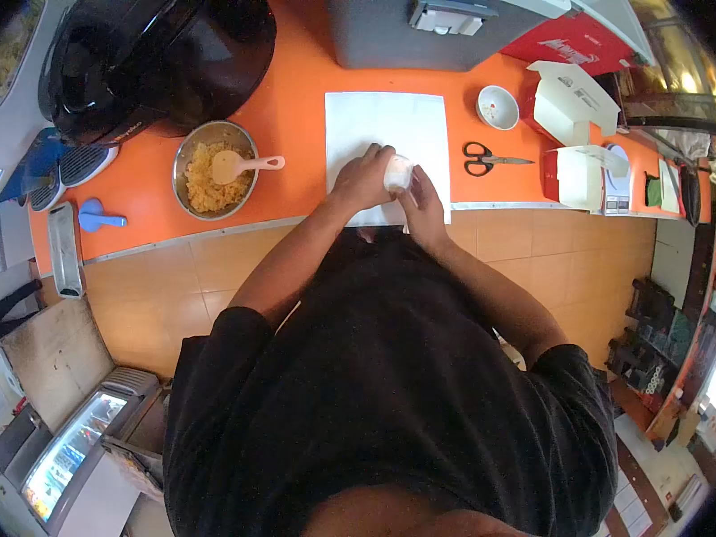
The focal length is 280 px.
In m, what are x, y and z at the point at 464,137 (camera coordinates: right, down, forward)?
(0.232, -0.284, 0.514)

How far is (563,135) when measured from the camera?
1.399 ft

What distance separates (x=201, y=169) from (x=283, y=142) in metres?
0.192

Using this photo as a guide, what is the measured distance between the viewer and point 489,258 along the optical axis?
1402 mm

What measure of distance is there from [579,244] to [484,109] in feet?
4.750

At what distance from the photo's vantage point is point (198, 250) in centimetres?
127.5

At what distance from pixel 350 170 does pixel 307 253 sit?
16.8 cm

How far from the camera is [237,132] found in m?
0.465

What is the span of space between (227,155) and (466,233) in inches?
50.20

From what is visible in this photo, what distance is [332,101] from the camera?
481 mm

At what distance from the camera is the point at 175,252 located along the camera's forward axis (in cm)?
129.5

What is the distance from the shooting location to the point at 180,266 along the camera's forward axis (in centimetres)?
131.2

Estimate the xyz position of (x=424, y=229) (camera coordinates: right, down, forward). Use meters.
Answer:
(0.107, -0.062, 0.429)

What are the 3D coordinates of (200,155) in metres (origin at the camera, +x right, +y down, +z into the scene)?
(-0.321, -0.235, 0.464)

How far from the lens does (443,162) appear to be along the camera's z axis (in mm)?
519

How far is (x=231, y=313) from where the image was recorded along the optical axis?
32.9 cm

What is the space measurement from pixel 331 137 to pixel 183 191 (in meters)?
0.322
